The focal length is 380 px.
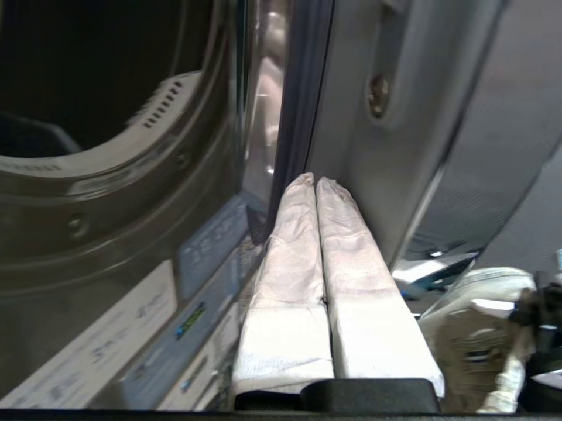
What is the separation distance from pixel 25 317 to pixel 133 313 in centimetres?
13.7

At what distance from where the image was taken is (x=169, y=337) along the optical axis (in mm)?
532

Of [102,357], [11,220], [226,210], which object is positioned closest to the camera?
[11,220]

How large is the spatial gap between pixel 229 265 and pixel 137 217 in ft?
0.87

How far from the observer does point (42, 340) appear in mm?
336

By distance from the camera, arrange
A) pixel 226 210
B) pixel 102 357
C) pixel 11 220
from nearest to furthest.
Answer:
pixel 11 220
pixel 102 357
pixel 226 210

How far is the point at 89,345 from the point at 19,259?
0.408ft

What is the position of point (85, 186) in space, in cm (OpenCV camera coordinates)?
(-18.7, -2.3, 36.4)

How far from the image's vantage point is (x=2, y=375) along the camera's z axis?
304mm

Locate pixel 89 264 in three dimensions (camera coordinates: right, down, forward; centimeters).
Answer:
(-19.2, 5.4, 38.1)

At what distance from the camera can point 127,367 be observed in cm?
45.4

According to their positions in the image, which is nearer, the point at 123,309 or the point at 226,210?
the point at 123,309

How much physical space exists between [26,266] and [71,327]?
0.08 m

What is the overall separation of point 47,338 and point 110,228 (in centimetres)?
12.0

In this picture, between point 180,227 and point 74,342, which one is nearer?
point 74,342

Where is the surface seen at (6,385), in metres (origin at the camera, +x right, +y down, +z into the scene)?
(-0.226, 0.145, 0.310)

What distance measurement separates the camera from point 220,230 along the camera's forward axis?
62.3 cm

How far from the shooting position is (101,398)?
1.381 ft

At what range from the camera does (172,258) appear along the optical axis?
506 mm

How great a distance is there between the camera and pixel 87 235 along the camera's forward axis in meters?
0.38

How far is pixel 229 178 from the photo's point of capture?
621mm

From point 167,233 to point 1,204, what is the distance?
0.684 ft

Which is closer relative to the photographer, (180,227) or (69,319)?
(69,319)
